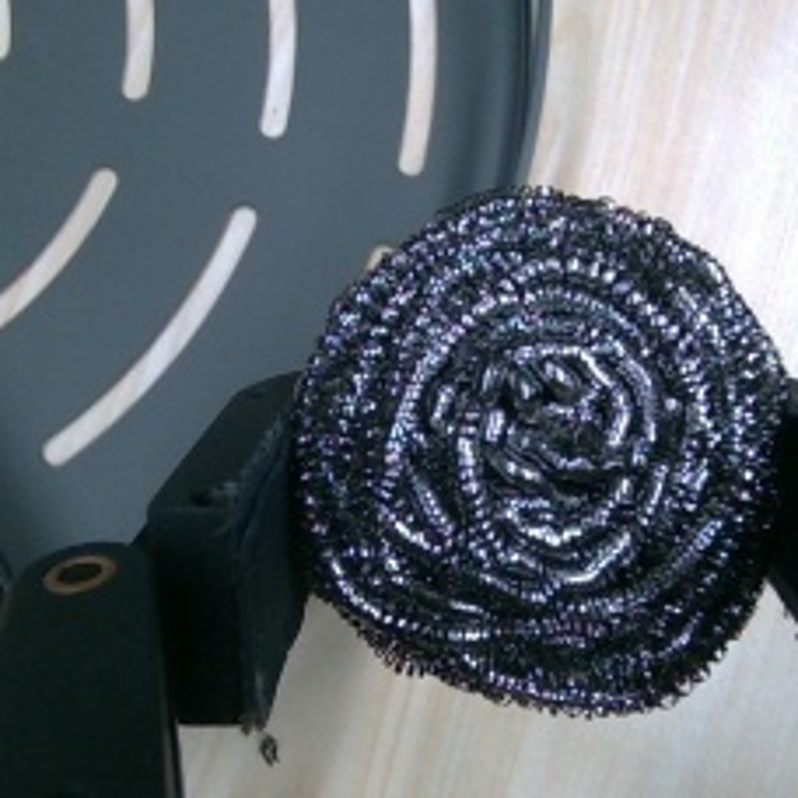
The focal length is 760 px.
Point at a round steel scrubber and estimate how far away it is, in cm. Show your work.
Location: (544, 383)
Edges: (507, 699), (565, 198)
Span in the image = √((565 - 507)² + (699 - 198)²) = 504 px
Real span ≈ 5.5 cm
Distance = focal length · real span / span in the image = 760 · 5.5 / 504 = 8.3 cm
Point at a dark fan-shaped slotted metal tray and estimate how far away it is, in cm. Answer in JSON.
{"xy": [8, 103], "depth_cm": 21.2}
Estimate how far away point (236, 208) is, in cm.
21.2
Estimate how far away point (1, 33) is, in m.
0.21
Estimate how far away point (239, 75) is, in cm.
21.5
